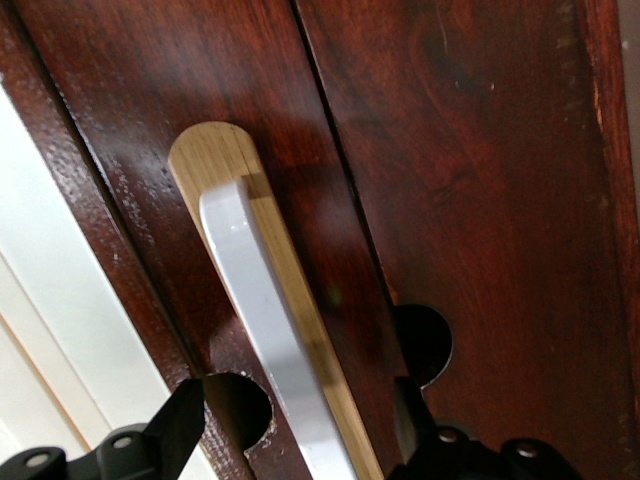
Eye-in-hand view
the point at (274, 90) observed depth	13.2 centimeters
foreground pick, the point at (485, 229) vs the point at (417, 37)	the point at (417, 37)
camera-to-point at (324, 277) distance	15.1 centimeters
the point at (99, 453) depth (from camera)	10.2 centimeters
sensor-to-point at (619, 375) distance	18.4 centimeters
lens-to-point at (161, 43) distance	12.4 centimeters
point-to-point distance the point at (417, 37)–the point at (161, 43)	8.5 centimeters
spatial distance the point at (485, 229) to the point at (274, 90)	9.7 centimeters
